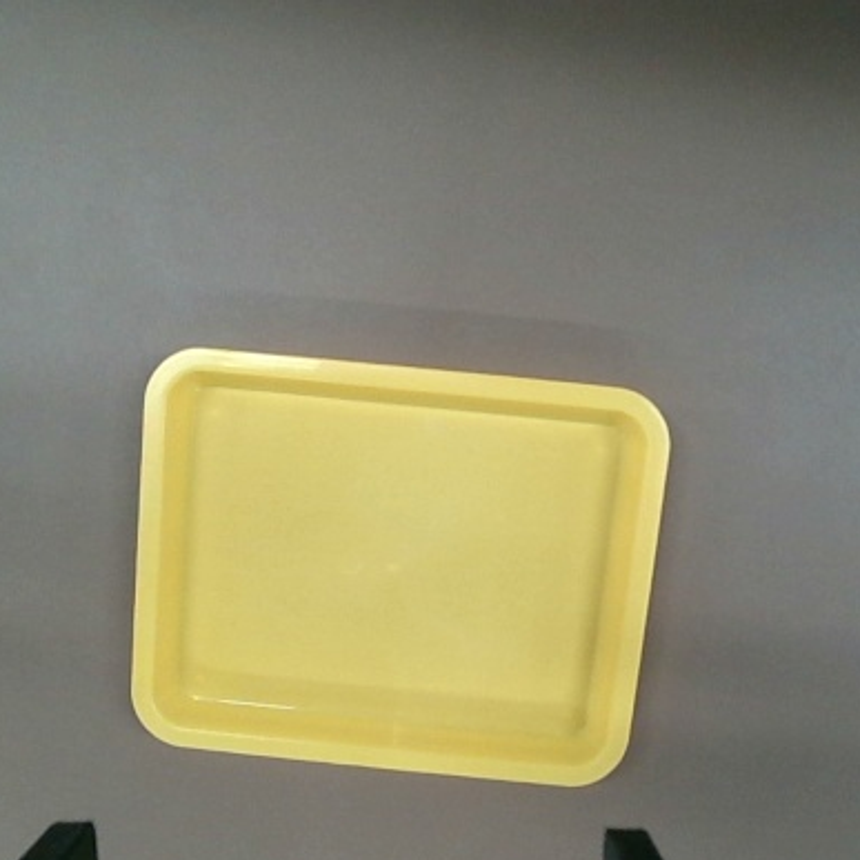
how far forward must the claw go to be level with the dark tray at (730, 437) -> I don't see a dark tray.
